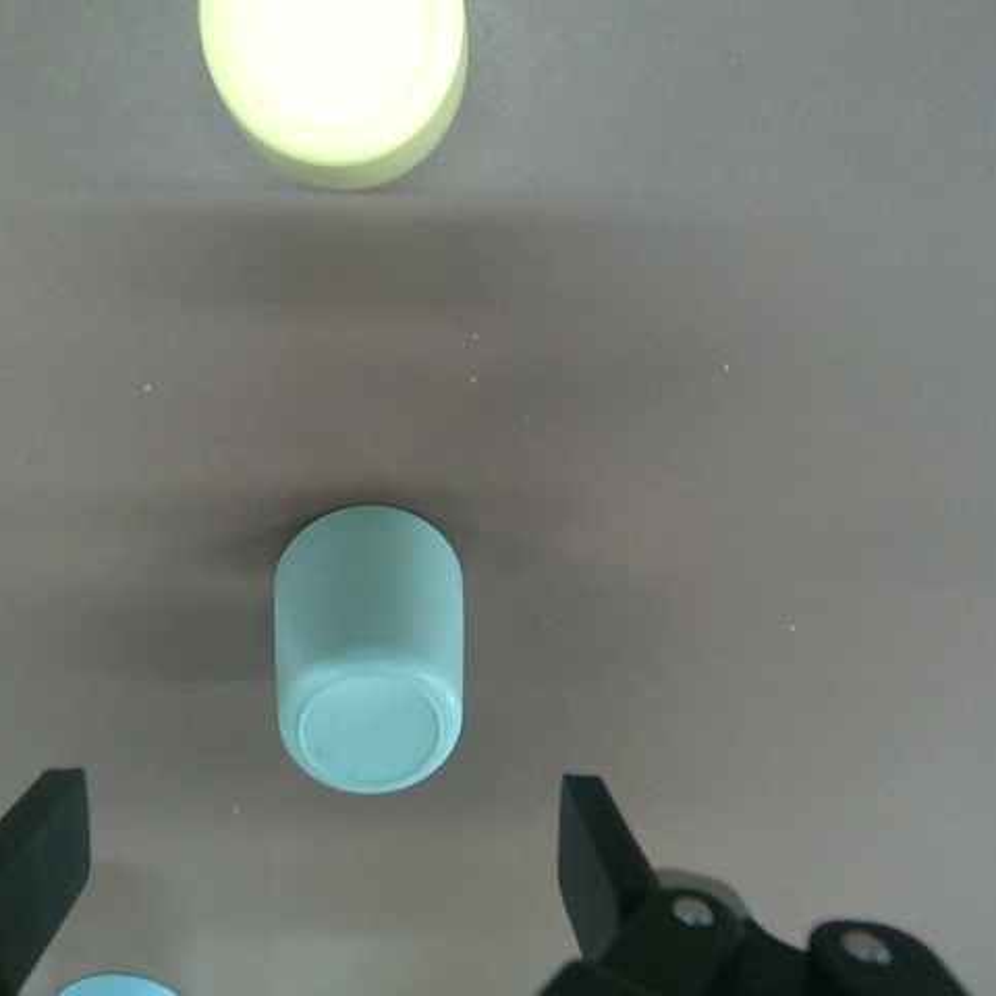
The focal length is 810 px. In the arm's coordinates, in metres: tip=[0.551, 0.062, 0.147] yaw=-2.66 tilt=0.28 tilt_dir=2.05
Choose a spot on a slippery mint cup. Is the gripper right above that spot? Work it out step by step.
Slippery mint cup: at (368, 646)
Where the gripper would land: (351, 513)
Error right in the picture ≈ 0.006 m
Error up in the picture ≈ -0.014 m
Picture right, in the arm's axes = (cos(yaw), sin(yaw)) = (cos(-2.66), sin(-2.66)) = (-0.886, -0.463)
Picture up, in the arm's axes = (-sin(yaw), cos(yaw)) = (0.463, -0.886)
Move = error right × picture right + error up × picture up = 0.006 × (-0.886, -0.463) + (-0.014) × (0.463, -0.886) = (-0.012, 0.010) m
Goal = tip + move = (0.551, 0.062) + (-0.012, 0.010) = (0.539, 0.072) m
Distance to move = √((-0.012)² + 0.010²) = 0.016 m
Lined up (within 0.02 m)? 0.016 < 0.02, so yes
